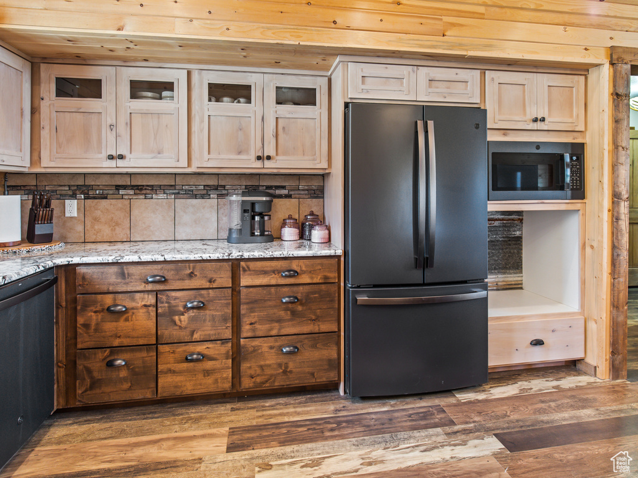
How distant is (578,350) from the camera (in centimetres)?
252

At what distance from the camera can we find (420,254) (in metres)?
2.12

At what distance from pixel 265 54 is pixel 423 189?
1182 millimetres

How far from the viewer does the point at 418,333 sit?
2.18 meters

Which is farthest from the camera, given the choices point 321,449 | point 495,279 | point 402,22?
point 495,279

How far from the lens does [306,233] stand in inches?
105

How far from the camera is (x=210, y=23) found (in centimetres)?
197

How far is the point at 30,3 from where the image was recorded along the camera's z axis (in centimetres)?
188

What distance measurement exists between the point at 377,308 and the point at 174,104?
1.73 meters

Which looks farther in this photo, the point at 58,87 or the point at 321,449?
the point at 58,87

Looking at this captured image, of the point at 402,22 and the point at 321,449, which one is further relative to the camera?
the point at 402,22

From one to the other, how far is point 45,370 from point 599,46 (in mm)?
3576

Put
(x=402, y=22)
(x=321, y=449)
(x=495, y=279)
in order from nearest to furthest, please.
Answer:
(x=321, y=449) → (x=402, y=22) → (x=495, y=279)

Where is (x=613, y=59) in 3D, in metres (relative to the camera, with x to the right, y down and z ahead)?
(1.81, -1.11, 2.36)

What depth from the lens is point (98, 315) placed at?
6.57 feet

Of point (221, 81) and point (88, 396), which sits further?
point (221, 81)

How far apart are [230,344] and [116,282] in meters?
0.69

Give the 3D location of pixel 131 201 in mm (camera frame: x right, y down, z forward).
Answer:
(-1288, -254, 2621)

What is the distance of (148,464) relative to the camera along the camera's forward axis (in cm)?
165

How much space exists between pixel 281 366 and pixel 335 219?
0.94 m

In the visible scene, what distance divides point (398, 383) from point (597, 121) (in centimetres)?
205

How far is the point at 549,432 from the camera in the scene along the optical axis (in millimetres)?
1875

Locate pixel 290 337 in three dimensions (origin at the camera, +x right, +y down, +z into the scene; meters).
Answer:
(-0.16, 0.56, 2.18)
